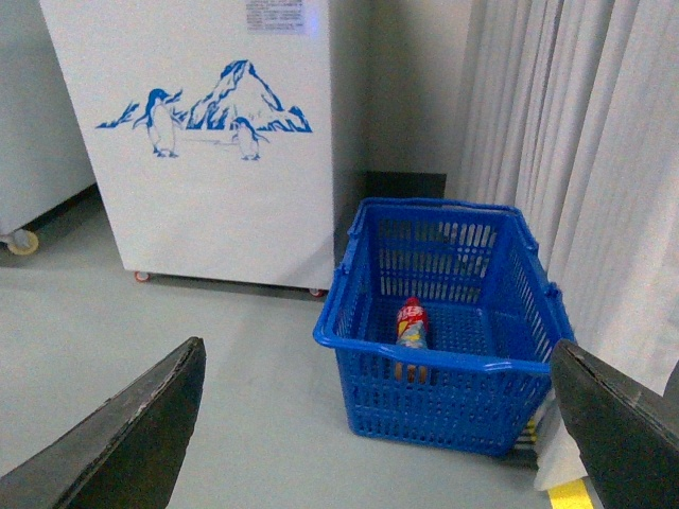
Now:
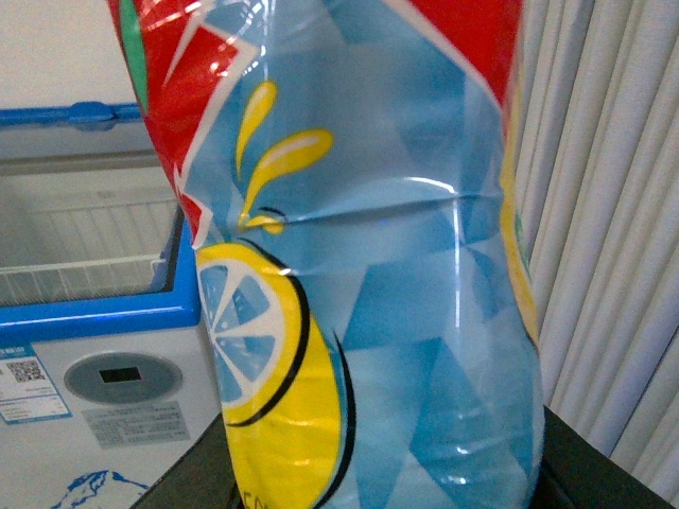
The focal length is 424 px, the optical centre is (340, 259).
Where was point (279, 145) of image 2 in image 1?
out of view
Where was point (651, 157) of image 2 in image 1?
out of view
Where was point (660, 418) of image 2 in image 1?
out of view
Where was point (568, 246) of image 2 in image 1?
out of view
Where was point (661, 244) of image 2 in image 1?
out of view
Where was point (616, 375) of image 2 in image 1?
out of view
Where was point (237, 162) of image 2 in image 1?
out of view
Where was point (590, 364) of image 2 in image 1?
out of view
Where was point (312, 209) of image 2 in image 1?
out of view
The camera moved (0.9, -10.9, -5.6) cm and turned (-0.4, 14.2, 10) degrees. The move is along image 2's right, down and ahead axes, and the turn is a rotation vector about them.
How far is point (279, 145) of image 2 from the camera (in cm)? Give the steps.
Match in image 1: out of view, so can't triangulate
Depth ≈ 6.0 cm
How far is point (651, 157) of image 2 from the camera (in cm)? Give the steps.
Match in image 1: out of view, so can't triangulate
Depth ≈ 34.6 cm
